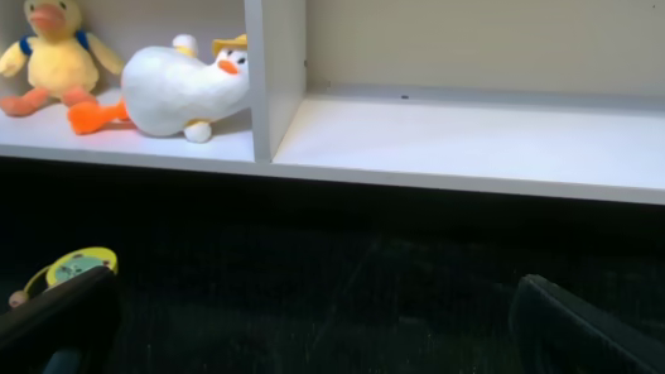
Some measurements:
> Someone named the side of the yellow duck plush at pixel 58,51 that the white goose plush at pixel 182,94 is on and got it right. Which side did they name, right or left?
right
> Suppose a caption reads 'the white goose plush at pixel 182,94 appears on the right side of the yellow duck plush at pixel 58,51'. Is the caption in error?
no
